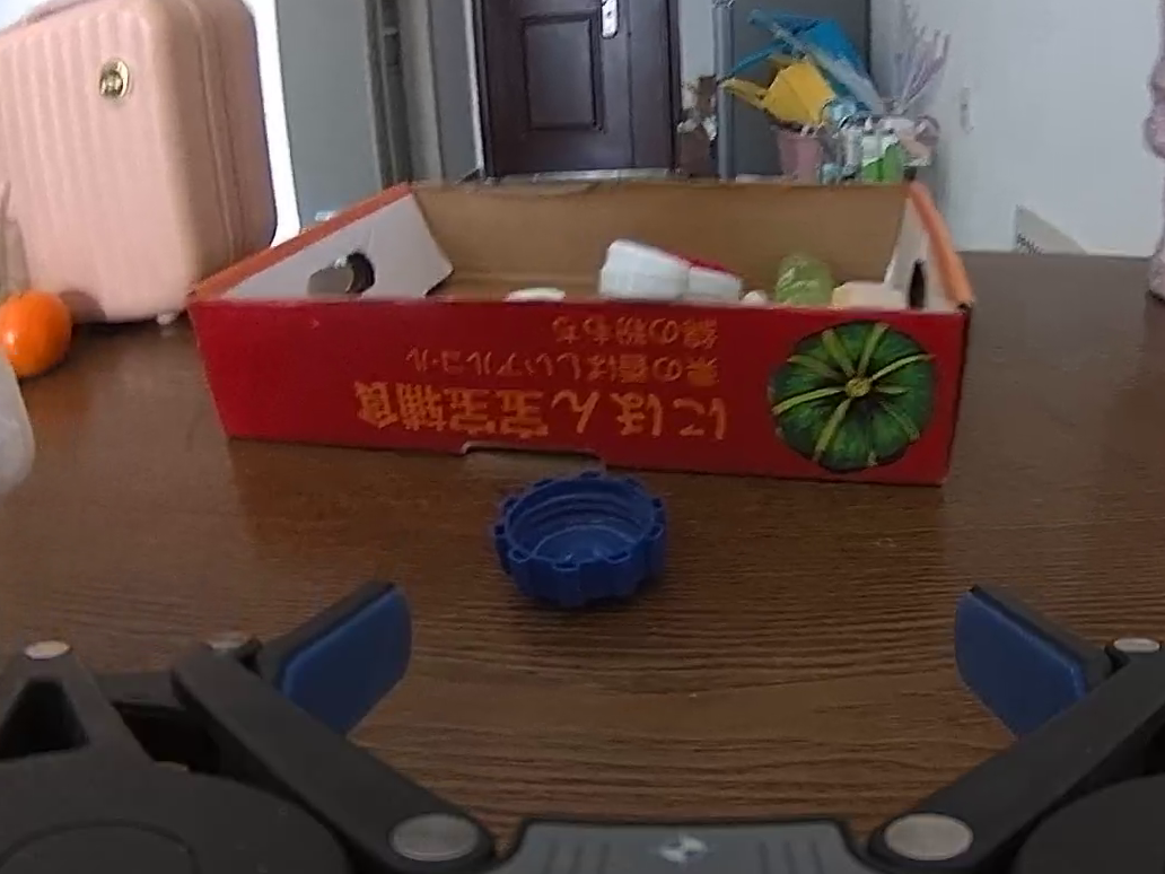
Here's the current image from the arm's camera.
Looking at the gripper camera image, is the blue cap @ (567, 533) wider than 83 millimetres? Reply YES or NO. NO
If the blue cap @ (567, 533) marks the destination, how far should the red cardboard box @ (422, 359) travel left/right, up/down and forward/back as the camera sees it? right 63 millimetres, down 58 millimetres, back 49 millimetres
